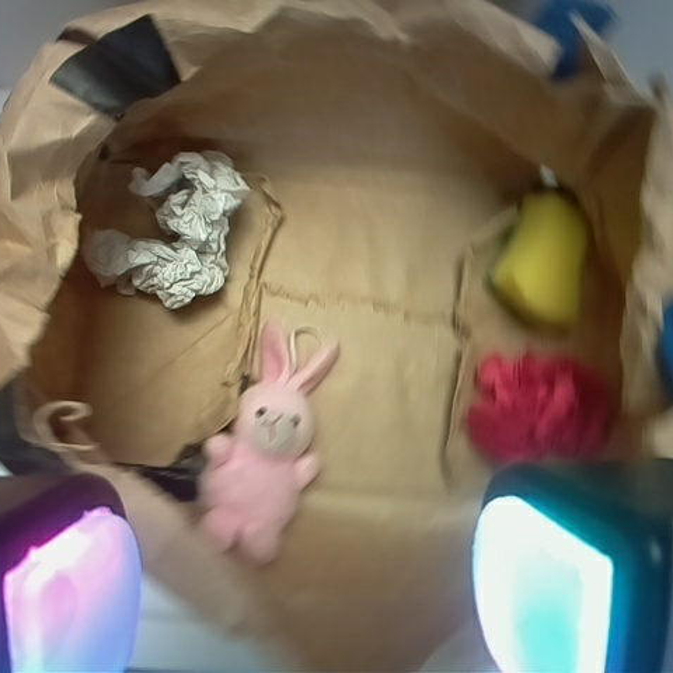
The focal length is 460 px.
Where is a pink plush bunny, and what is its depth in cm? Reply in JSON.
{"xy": [257, 468], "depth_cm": 19.7}
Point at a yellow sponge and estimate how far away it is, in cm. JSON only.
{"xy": [534, 276], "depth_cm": 21.7}
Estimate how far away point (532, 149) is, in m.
0.202
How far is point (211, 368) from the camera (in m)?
0.226
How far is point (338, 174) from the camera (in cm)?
24.9
